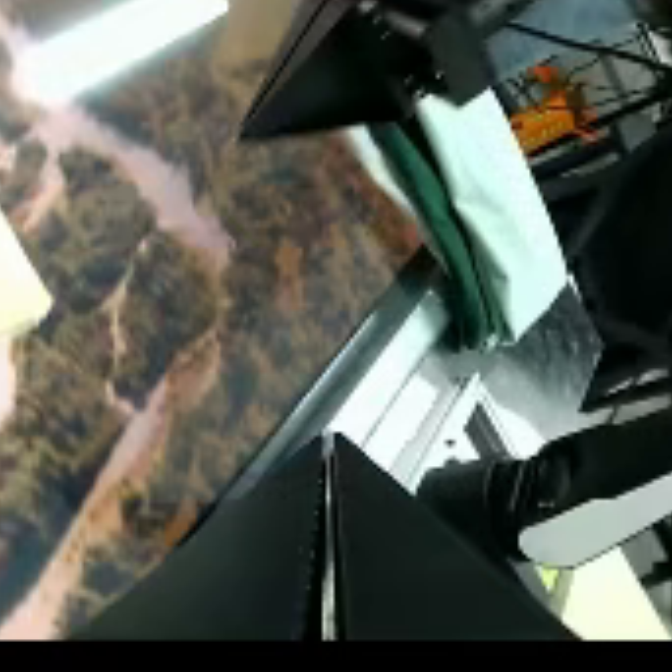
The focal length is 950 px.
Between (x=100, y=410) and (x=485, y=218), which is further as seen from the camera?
(x=485, y=218)

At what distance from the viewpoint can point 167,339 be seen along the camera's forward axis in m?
0.686

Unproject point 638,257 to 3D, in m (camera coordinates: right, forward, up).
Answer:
(0.537, 1.683, 0.140)

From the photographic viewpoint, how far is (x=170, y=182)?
731mm

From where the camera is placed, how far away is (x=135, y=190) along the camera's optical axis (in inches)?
27.54

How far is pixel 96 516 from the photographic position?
60.0cm

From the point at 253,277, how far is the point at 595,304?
3.685 feet

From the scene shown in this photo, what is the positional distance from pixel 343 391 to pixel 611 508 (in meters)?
0.245

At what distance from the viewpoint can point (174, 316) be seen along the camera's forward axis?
0.698 metres

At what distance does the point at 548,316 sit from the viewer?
1.177 m

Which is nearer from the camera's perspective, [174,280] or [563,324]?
[174,280]

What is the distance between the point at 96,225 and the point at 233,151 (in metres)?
0.180

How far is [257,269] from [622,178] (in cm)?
108.4

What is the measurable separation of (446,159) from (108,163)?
371 millimetres

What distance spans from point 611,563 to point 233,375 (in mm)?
523

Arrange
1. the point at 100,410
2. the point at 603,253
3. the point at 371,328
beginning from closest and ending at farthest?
the point at 100,410
the point at 371,328
the point at 603,253

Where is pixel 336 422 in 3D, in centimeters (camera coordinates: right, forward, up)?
(0.0, 79.4, -7.3)

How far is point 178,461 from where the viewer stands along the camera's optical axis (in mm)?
666

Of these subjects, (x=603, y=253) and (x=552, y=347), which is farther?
(x=603, y=253)

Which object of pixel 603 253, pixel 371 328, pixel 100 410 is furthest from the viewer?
pixel 603 253

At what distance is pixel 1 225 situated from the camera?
0.600 meters

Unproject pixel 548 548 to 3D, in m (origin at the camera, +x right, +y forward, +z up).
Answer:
(0.165, 0.740, -0.166)

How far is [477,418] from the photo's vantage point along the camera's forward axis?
37.79 inches
